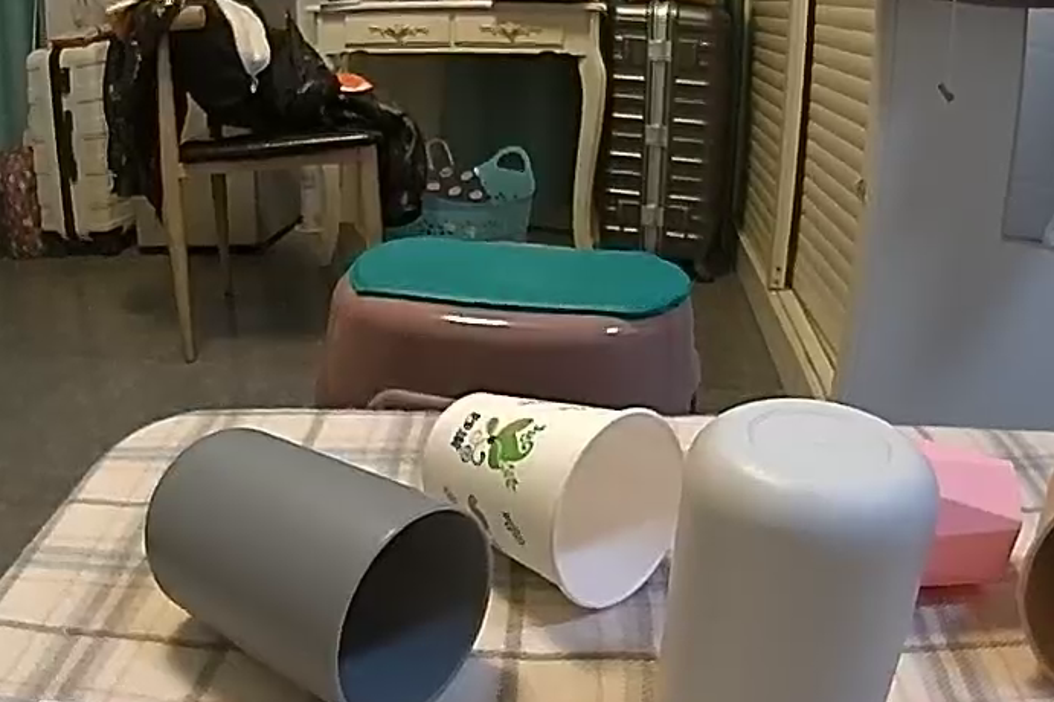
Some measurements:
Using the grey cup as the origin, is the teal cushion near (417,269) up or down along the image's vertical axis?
up

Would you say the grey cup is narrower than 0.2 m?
yes

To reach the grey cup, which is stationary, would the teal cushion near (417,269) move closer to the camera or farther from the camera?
closer

